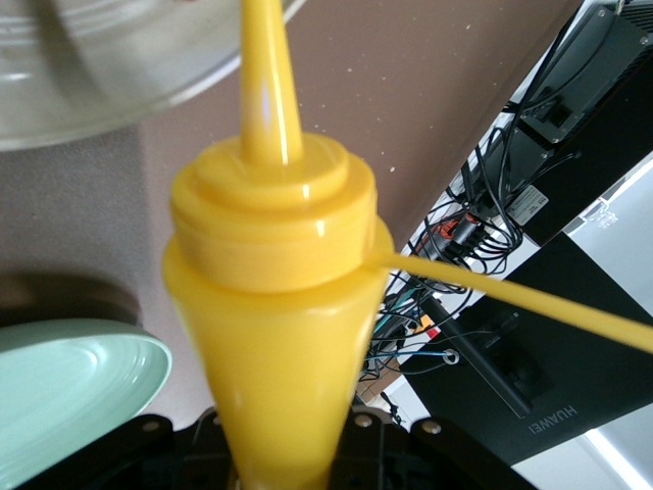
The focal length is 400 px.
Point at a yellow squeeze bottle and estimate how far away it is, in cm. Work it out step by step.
Location: (272, 288)
Edges: (174, 234), (365, 257)
Span in the image = sqrt((365 - 174)^2 + (257 - 234)^2) = 192 px
Physical span: about 4.0 cm
Distance from the camera = focal length * physical span / span in the image = 400 * 4.0 / 192 = 8.3 cm
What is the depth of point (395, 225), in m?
0.478
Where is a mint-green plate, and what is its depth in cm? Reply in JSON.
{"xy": [76, 377], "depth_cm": 25.4}
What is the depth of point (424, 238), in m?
0.607
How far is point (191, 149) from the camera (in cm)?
18.5
